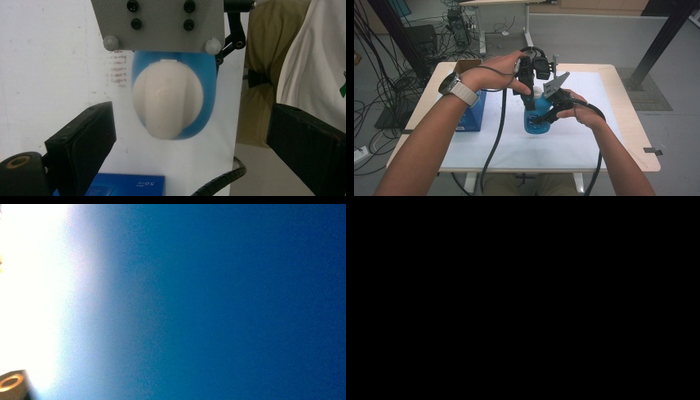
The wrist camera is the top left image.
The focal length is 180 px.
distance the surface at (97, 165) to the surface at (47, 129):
372 millimetres
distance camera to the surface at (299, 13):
385 millimetres
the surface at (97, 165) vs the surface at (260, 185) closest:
the surface at (97, 165)
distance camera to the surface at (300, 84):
381 millimetres
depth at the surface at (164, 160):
370 millimetres
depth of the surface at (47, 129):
370 millimetres
